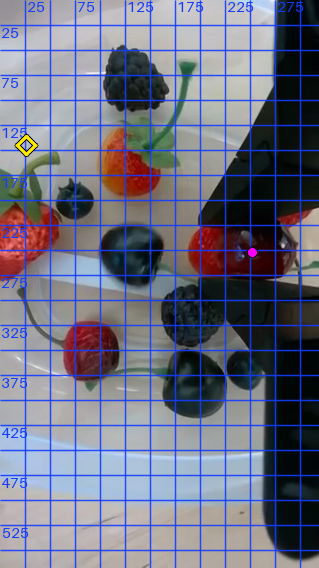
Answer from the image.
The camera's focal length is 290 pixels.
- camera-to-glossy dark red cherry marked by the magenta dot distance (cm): 8.1
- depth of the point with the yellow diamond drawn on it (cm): 12.6
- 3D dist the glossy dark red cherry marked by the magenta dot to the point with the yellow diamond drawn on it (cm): 11.0
